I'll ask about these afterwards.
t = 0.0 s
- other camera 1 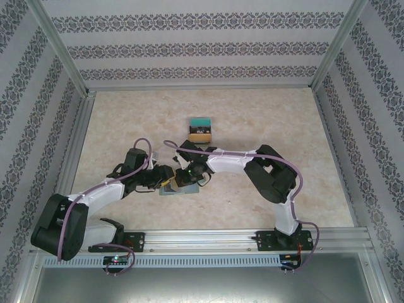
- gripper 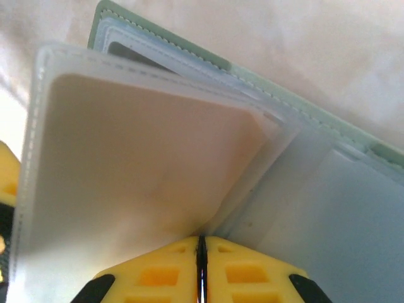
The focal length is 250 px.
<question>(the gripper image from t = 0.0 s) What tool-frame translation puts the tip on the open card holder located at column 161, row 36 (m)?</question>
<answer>0.015 to the left, then 0.072 up, then 0.027 forward</answer>
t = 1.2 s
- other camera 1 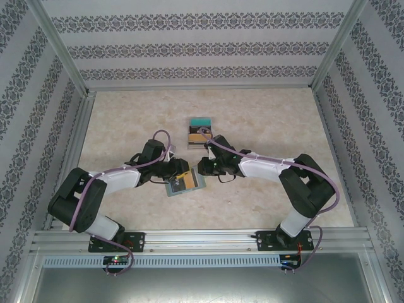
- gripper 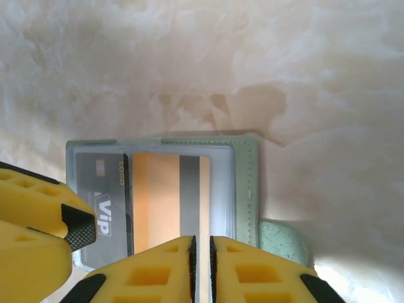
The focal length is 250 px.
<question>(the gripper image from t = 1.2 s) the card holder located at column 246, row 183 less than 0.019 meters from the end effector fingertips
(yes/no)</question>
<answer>no</answer>
